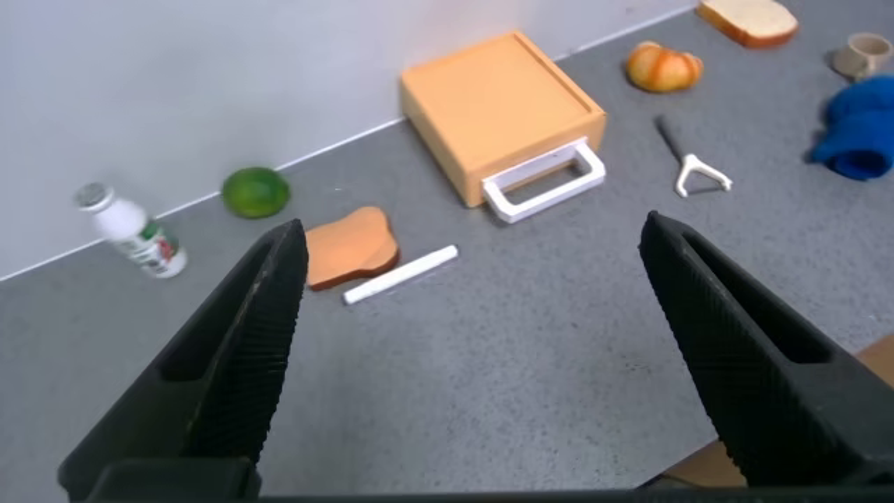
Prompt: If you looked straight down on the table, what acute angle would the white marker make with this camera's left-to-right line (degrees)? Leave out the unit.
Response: 26

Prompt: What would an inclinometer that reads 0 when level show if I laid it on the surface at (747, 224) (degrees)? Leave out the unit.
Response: 0

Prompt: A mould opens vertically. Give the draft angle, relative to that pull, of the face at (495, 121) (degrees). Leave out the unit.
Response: 89

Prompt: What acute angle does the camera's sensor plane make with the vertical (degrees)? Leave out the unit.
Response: 58

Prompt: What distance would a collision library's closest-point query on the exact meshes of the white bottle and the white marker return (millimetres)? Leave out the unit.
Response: 217

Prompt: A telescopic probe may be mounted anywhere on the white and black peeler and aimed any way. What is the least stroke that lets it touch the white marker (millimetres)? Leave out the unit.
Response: 289

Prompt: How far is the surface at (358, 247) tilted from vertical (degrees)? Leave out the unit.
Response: 89

